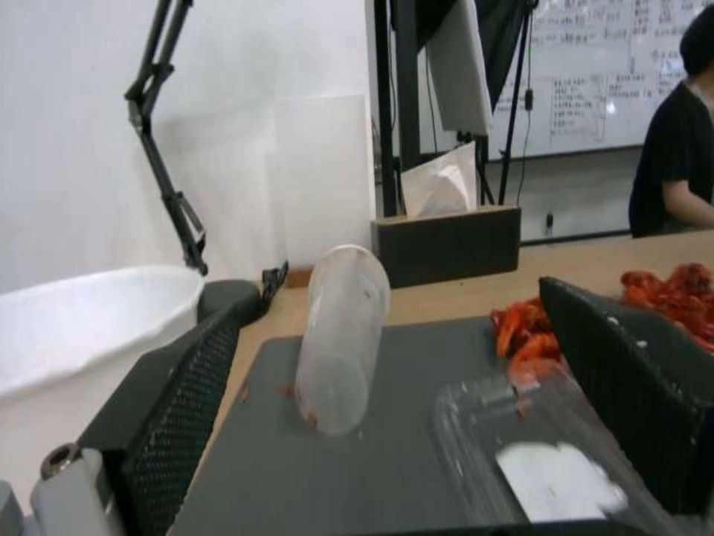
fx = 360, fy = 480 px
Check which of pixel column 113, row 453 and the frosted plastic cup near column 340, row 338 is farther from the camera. frosted plastic cup near column 340, row 338
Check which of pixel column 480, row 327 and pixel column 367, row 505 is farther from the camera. pixel column 480, row 327
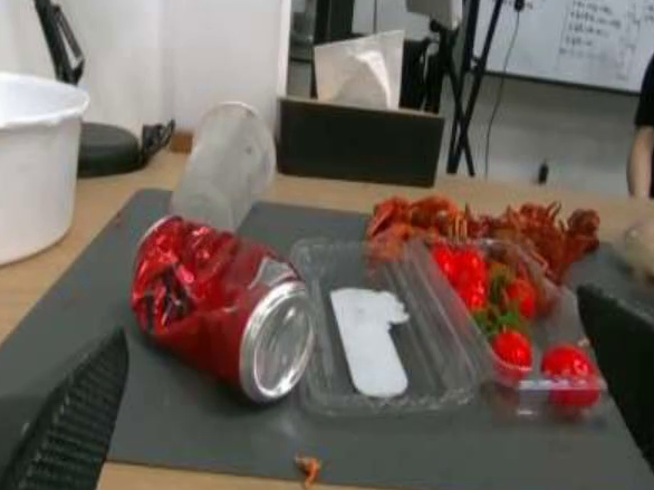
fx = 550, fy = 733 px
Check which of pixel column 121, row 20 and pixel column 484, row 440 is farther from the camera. pixel column 121, row 20
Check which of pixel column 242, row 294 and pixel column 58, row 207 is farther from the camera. pixel column 58, row 207
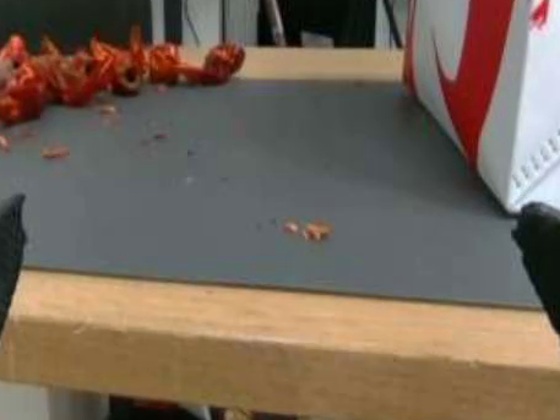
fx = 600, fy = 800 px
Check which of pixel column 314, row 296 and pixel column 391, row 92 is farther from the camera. pixel column 391, row 92
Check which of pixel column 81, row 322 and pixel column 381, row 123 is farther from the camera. pixel column 381, row 123
